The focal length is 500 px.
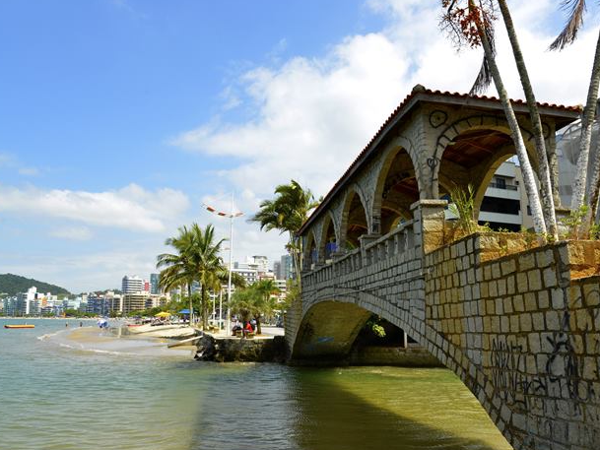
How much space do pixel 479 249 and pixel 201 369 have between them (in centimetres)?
2131

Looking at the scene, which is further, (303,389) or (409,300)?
(303,389)

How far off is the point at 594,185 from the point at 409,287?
4.17 m

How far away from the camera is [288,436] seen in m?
11.5

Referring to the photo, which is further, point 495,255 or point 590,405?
point 495,255

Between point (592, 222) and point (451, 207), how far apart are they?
2.86 meters

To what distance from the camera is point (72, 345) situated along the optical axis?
4873 cm

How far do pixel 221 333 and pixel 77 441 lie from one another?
32.3 m

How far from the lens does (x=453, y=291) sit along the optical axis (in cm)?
804

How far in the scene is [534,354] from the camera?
19.2 ft

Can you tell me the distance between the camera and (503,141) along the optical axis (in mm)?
13036

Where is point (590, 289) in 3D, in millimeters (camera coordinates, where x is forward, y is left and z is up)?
(4920, -2970, -654)

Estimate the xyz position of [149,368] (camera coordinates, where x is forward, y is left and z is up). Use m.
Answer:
(26.88, 7.91, -7.60)

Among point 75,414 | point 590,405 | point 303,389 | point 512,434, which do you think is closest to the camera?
point 590,405

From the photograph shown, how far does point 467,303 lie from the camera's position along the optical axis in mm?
7539

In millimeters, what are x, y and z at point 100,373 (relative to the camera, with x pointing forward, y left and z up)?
(25177, 9775, -7315)

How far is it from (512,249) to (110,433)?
1021cm

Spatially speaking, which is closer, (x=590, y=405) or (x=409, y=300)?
(x=590, y=405)

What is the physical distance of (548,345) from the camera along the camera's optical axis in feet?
18.4

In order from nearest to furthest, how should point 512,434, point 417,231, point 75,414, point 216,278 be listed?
point 512,434, point 417,231, point 75,414, point 216,278

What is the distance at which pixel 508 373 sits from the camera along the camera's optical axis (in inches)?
255

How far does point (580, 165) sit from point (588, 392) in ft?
11.8

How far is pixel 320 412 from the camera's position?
14475 mm
